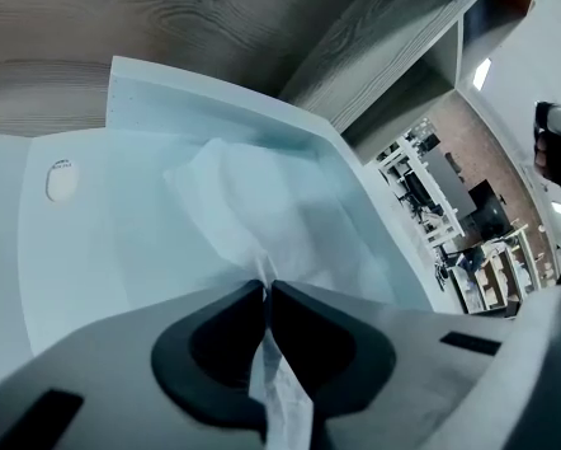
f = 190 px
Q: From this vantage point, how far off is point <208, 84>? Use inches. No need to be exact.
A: Approx. 4 in
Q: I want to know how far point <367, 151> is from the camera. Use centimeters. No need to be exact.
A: Approx. 44 cm
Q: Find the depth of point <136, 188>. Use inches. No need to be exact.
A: Approx. 5 in
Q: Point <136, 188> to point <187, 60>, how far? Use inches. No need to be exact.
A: Approx. 7 in
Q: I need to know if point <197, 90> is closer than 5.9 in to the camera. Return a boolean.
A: True
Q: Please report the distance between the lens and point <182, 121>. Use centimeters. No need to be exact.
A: Approx. 12 cm
